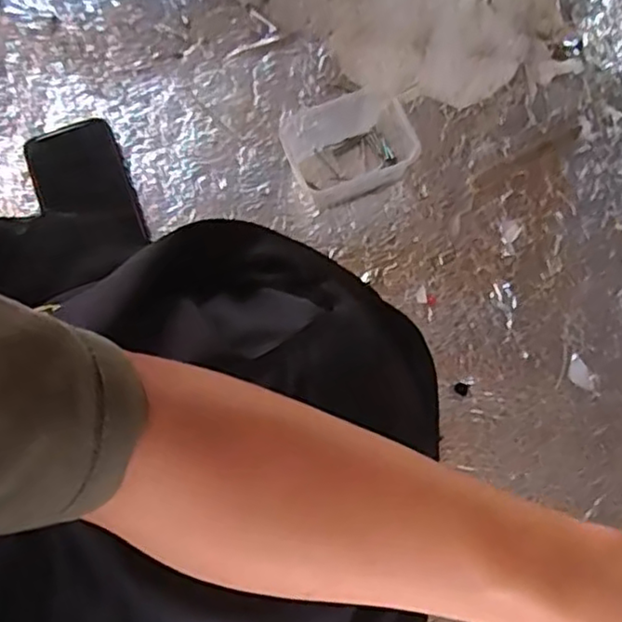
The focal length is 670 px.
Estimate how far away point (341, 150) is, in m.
0.58
